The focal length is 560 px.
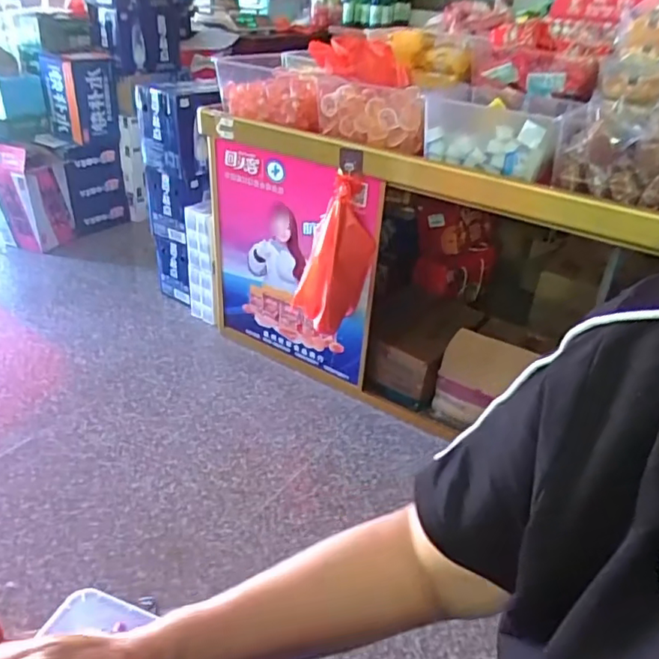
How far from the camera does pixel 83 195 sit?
267.3 cm

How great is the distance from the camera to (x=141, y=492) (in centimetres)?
137.2

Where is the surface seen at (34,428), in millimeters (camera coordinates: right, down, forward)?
(-822, 276, 1550)

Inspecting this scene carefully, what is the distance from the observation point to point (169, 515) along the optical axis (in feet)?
4.308

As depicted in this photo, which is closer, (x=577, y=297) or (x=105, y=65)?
(x=577, y=297)

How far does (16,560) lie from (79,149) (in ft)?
6.607

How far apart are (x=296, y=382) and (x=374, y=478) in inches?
18.83

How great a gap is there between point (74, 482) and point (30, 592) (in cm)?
30.3

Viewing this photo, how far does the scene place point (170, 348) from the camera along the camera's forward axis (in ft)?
6.352

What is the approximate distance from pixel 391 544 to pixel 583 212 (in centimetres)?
92.1

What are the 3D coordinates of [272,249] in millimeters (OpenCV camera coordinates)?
(-173, -242, 1686)

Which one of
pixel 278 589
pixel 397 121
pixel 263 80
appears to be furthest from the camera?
pixel 263 80

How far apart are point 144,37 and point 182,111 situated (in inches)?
37.09

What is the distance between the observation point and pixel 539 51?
4.790 feet

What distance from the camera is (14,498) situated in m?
1.350

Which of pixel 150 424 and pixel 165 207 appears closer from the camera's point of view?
pixel 150 424

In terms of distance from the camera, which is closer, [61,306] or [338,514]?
[338,514]

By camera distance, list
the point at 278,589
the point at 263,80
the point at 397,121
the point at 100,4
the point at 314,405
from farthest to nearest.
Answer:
the point at 100,4 → the point at 314,405 → the point at 263,80 → the point at 397,121 → the point at 278,589

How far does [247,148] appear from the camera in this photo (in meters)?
1.537

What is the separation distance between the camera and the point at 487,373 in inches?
58.73

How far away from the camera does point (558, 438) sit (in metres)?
0.231

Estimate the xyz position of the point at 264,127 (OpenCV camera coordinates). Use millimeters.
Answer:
(-175, -547, 1508)

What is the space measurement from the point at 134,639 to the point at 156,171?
178.1 centimetres
